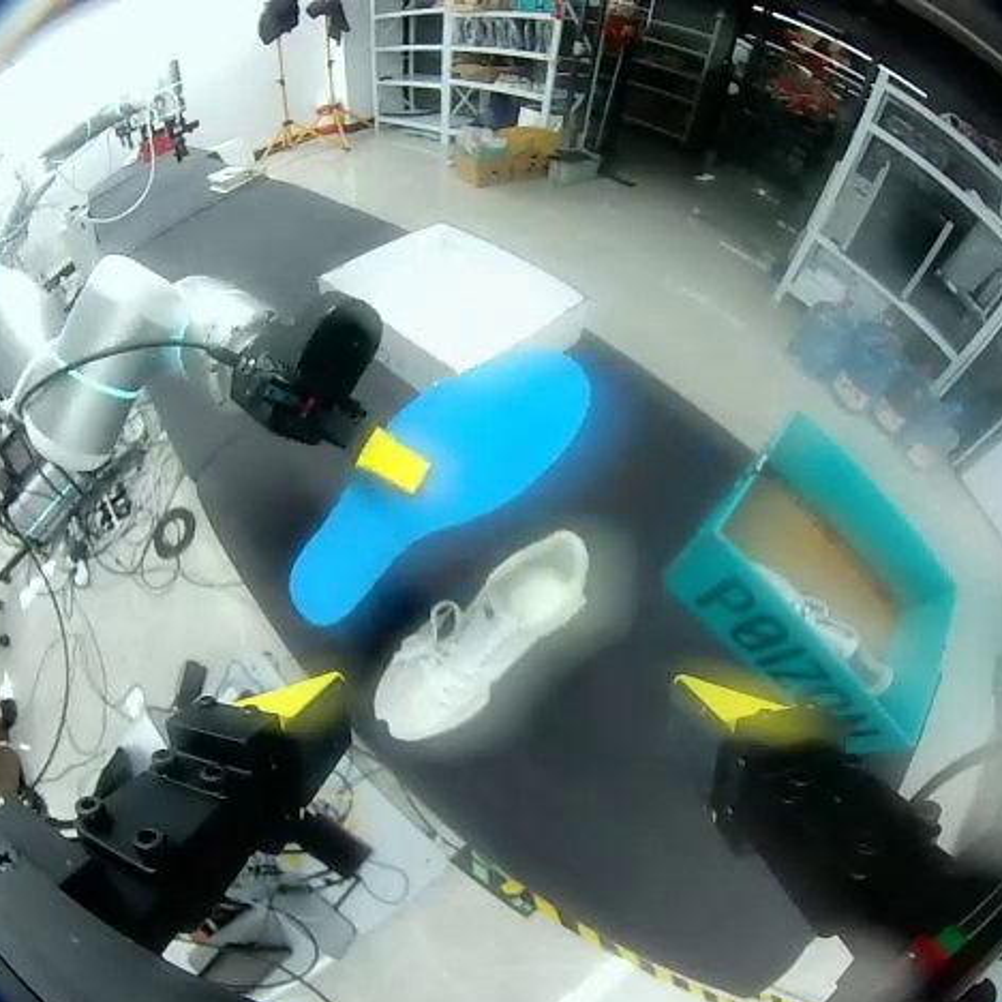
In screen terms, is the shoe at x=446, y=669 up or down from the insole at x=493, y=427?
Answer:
down
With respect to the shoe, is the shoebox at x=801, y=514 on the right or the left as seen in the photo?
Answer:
right
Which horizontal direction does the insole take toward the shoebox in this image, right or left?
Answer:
right
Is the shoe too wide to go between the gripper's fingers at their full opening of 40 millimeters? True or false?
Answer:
true
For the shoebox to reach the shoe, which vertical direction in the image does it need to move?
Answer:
down
